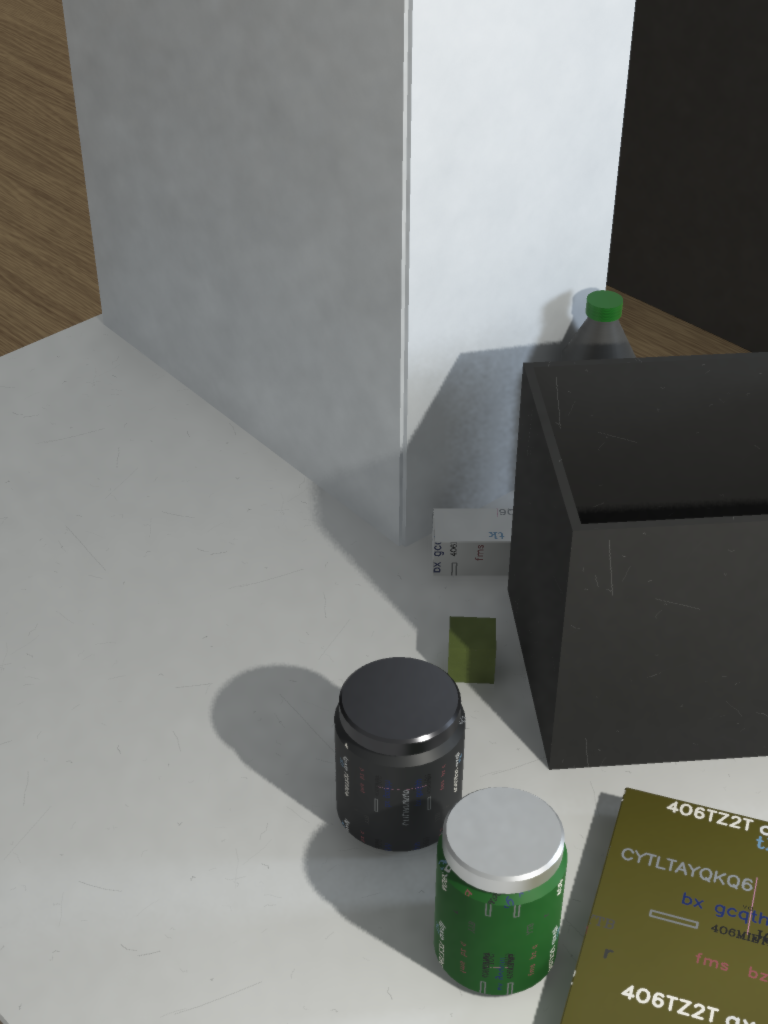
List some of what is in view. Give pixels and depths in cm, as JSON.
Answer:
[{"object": "block", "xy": [472, 649], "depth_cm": 114.3}]

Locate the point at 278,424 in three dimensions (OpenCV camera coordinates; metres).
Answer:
(-0.096, -0.079, 1.377)

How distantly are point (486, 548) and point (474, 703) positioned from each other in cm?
15.3

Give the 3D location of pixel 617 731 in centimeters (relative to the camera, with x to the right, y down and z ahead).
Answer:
(16.6, 15.6, 107.5)

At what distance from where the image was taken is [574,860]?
1.03 m

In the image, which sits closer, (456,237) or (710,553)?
(710,553)

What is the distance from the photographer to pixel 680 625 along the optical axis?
1.02m

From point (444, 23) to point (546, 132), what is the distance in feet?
0.50

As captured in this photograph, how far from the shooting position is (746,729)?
42.73 inches

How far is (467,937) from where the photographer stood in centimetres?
91.2

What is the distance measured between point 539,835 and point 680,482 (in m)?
0.39

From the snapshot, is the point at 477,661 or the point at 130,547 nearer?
the point at 477,661

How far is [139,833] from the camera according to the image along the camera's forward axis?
1.05 metres

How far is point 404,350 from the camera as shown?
46.39 inches

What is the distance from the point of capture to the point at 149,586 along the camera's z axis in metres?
1.25

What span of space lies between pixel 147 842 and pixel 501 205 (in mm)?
541

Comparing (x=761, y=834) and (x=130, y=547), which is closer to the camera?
(x=761, y=834)

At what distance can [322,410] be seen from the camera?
4.283 ft
